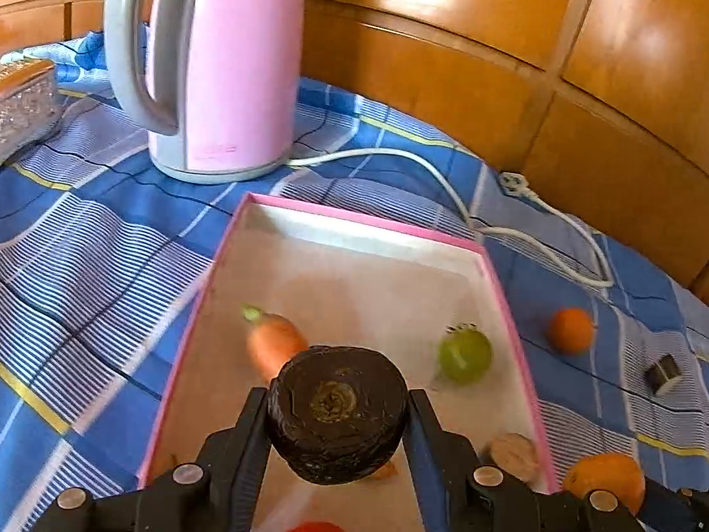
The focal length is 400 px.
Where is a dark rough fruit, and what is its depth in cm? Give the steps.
Location: (337, 404)
Edge pixels: (268, 412), (405, 418)
Apparent size = √((405 - 268)² + (418 - 412)²) = 137 px
Real size ≈ 3.7 cm
Depth = focal length × real size / apparent size = 400 × 3.7 / 137 = 10.8 cm
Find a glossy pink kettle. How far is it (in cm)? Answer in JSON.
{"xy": [215, 98], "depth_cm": 27.1}
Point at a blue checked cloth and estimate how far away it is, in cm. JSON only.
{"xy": [0, 335], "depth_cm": 17.7}
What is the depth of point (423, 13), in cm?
36.5
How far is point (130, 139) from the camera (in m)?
0.360
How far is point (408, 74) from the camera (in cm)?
41.9
